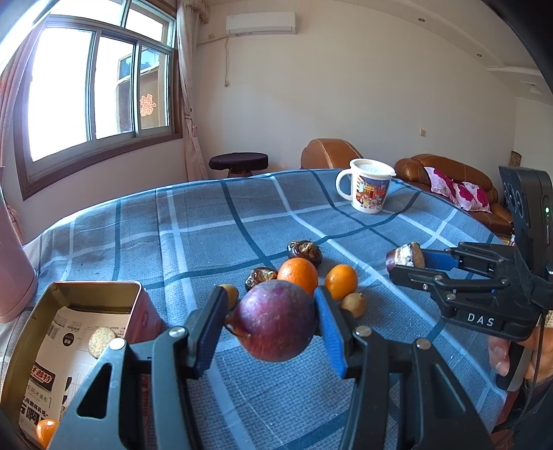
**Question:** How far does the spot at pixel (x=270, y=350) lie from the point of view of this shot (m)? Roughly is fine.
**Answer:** Estimated at 0.09 m.

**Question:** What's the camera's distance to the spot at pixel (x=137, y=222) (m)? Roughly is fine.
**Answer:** It's roughly 0.30 m from the lens.

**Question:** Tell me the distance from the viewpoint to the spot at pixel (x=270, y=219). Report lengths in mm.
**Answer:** The camera is 370 mm from the spot at pixel (x=270, y=219).

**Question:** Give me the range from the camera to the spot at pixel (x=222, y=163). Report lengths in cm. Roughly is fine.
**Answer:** Somewhere near 192 cm.

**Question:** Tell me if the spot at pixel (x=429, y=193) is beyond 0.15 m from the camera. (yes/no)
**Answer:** yes

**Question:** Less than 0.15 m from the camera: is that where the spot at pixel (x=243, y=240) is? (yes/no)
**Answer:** no

